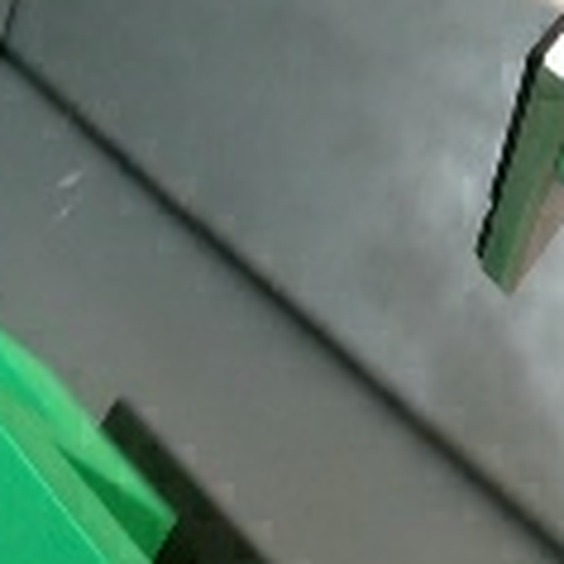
camera-to-point (150, 241) distance (cm) ... 39.0
point (54, 40) vs point (346, 145) closest ... point (346, 145)
point (284, 556)-point (212, 136) closer to camera ... point (284, 556)
point (93, 265) vs point (150, 26) closest ... point (93, 265)
d(point (54, 40), point (212, 136)) (cm) ... 13.0
